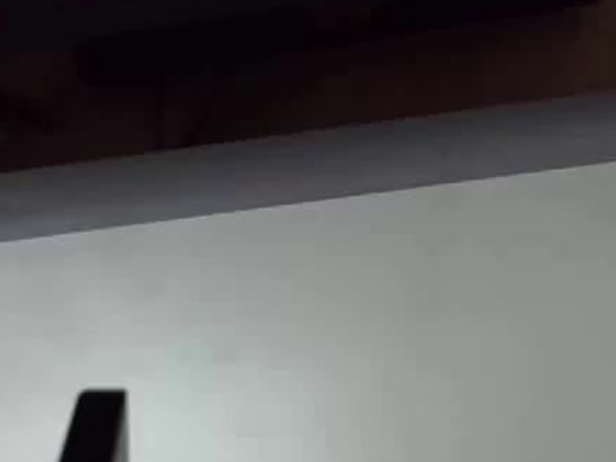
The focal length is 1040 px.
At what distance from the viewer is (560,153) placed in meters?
0.533

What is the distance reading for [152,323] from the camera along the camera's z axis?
1.725 ft

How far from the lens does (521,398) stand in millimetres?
534

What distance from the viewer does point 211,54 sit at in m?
1.196

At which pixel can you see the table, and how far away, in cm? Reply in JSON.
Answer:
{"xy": [439, 328], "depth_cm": 53.0}

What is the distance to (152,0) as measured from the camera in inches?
20.43

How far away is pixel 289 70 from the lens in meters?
1.207

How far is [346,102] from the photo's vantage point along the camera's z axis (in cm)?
121.1

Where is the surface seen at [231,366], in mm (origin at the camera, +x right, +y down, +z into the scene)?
(-40, 70, 529)

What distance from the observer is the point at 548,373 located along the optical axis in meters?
0.534

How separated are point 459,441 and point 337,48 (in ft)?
2.439

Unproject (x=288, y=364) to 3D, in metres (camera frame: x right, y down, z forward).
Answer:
(-0.010, 0.069, 0.530)

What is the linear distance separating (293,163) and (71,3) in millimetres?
136

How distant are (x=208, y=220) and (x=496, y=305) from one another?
5.93 inches

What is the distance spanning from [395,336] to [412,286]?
0.087 ft
